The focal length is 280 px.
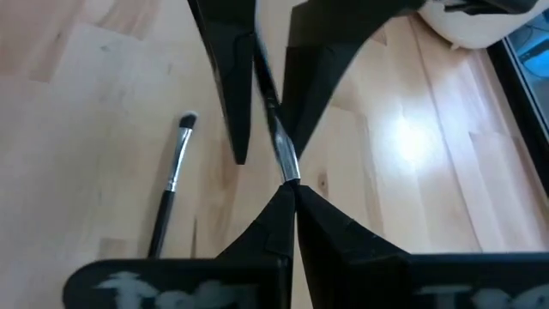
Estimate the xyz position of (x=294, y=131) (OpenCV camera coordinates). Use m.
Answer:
(0.009, -0.008, 0.116)

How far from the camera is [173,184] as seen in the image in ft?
0.511

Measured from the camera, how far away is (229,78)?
0.324 ft

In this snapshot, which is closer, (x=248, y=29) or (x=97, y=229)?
(x=248, y=29)

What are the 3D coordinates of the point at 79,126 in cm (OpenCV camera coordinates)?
(-10.5, -1.4, 15.0)

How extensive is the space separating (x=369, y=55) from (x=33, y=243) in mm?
285

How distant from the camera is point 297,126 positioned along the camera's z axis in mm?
115

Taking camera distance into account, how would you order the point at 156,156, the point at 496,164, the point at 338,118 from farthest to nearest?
1. the point at 496,164
2. the point at 338,118
3. the point at 156,156

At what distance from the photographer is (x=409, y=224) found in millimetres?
210

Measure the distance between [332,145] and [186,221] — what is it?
0.118 m

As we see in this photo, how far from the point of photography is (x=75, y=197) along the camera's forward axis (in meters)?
0.137

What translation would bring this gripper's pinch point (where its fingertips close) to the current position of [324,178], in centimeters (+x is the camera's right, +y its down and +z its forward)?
(2.6, 0.0, 8.8)

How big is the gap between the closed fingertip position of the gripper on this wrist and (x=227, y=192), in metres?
0.069

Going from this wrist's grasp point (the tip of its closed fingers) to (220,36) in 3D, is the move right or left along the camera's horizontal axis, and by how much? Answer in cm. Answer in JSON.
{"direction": "left", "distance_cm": 2.8}

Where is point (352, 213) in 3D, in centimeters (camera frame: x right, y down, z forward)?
(5.5, 4.3, 19.4)

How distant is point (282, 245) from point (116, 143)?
130 millimetres

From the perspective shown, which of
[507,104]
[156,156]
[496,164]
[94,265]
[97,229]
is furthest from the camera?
[507,104]

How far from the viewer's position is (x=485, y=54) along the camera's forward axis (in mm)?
368

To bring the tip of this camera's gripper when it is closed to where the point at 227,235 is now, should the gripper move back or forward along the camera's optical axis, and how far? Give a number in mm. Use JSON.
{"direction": "forward", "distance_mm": 48}

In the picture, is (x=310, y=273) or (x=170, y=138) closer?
(x=310, y=273)

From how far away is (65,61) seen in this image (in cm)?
16.1

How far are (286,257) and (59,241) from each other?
0.411ft

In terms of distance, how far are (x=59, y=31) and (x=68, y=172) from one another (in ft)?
0.298

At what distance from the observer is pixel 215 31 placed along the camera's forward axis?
9.0 centimetres

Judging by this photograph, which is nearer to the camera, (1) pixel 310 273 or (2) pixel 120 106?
(1) pixel 310 273

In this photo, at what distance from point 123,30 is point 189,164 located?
102mm

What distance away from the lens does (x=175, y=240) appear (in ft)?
0.480
